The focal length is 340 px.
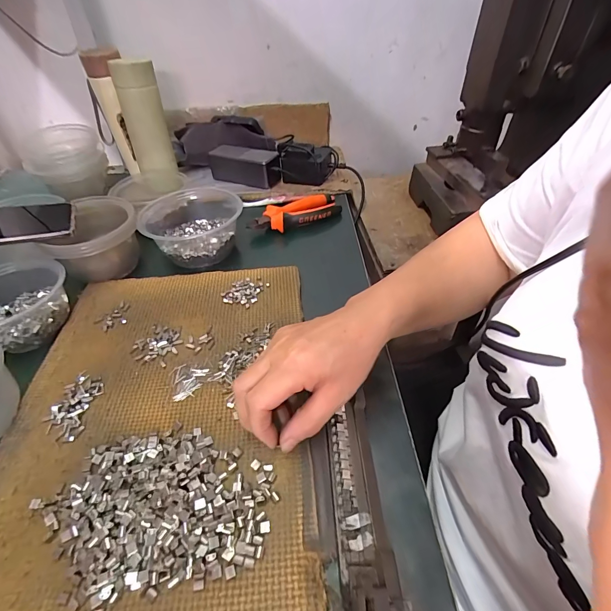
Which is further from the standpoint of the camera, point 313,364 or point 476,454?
point 476,454

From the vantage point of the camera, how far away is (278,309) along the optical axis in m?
0.390

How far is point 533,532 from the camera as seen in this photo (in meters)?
0.201

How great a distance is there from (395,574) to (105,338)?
34.2 cm

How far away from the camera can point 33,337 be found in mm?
360

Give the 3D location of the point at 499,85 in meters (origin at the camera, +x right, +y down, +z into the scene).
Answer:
(0.230, -0.261, 0.410)

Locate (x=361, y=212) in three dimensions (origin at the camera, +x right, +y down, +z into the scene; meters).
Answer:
(0.096, -0.160, 0.590)

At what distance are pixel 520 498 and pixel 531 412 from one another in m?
0.053

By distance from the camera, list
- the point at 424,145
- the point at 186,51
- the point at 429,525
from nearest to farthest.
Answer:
1. the point at 429,525
2. the point at 186,51
3. the point at 424,145

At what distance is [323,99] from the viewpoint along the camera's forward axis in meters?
0.846

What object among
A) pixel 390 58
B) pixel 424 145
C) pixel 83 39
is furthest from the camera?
pixel 424 145

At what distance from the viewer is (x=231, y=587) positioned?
213 millimetres

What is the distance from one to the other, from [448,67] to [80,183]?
699 mm

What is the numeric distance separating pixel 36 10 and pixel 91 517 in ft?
2.500

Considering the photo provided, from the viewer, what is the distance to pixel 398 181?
667 millimetres

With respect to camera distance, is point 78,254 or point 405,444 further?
point 78,254

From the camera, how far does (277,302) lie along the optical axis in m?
0.397

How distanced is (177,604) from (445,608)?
16.1cm

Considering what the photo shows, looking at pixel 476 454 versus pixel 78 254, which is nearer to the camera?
pixel 476 454

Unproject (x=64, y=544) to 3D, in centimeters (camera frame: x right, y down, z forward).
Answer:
(-16.3, 16.2, 23.4)

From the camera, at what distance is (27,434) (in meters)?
0.294

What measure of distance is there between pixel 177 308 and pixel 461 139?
44.4cm

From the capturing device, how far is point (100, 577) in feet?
0.704
